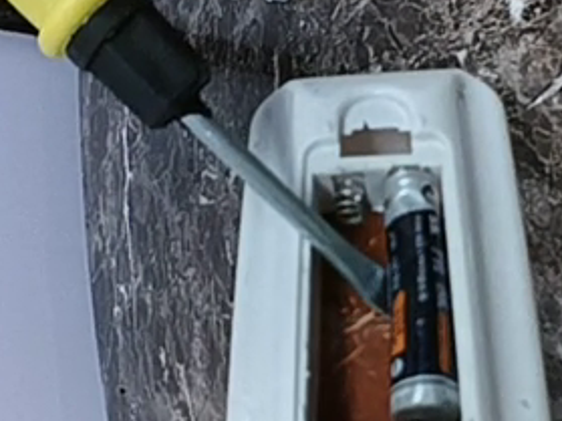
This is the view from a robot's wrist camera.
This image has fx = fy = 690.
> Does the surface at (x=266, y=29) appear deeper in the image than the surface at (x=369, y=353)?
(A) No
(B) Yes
B
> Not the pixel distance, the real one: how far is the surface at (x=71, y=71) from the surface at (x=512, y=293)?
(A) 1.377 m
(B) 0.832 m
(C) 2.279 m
B
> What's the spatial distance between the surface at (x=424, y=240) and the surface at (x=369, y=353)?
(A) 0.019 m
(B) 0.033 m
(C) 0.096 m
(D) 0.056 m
A
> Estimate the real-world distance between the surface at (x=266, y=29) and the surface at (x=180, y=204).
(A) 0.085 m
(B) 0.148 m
B
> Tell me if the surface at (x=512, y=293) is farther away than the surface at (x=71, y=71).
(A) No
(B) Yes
A
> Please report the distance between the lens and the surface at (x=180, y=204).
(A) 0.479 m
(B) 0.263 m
A
